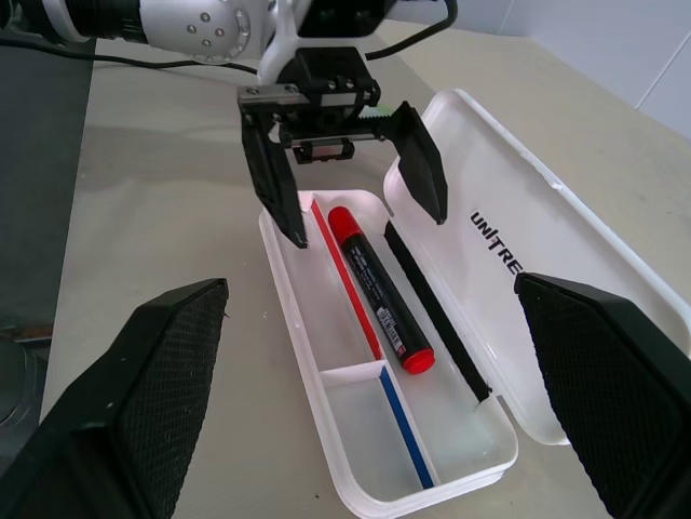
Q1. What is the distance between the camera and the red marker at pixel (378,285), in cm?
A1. Somewhere near 24.5 cm.

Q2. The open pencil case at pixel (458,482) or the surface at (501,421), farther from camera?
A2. That's the surface at (501,421).

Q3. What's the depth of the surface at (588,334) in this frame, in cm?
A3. 7.5 cm, roughly.

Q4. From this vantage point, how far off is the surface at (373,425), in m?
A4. Roughly 0.203 m from the viewpoint.

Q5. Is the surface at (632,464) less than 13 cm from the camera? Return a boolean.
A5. true

